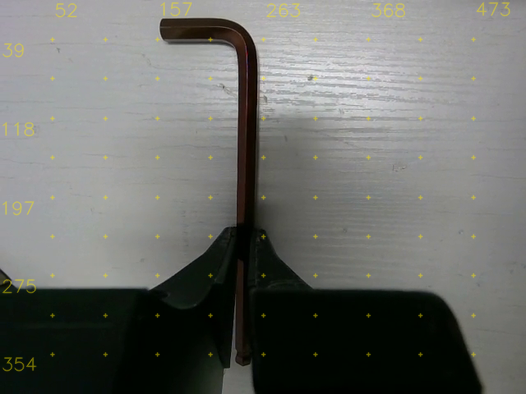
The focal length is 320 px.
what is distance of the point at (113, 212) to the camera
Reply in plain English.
The photo places the point at (113, 212) at a depth of 156 millimeters.

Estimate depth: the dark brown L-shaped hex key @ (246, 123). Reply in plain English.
The depth at the dark brown L-shaped hex key @ (246, 123) is 140 millimeters.

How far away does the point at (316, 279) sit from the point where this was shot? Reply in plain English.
From the lens, the point at (316, 279) is about 153 millimeters away.

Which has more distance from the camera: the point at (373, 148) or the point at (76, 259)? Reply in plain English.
Of the point at (76, 259) and the point at (373, 148), the one farther from the camera is the point at (76, 259).

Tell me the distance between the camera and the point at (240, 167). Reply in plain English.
The camera is separated from the point at (240, 167) by 144 millimeters.

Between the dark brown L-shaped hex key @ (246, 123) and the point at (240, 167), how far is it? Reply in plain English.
The straight-line distance between the point at (240, 167) and the dark brown L-shaped hex key @ (246, 123) is 19 millimeters.

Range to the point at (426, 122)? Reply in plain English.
The camera sees the point at (426, 122) at a depth of 133 millimeters.

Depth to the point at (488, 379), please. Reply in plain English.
The point at (488, 379) sits 155 millimeters from the camera.

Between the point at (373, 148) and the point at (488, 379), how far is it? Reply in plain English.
The straight-line distance between the point at (488, 379) and the point at (373, 148) is 127 millimeters.

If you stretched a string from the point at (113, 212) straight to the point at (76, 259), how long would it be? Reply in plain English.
Measured point to point, the point at (113, 212) and the point at (76, 259) are 34 millimeters apart.

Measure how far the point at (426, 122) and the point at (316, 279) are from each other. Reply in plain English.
The distance of the point at (426, 122) from the point at (316, 279) is about 84 millimeters.

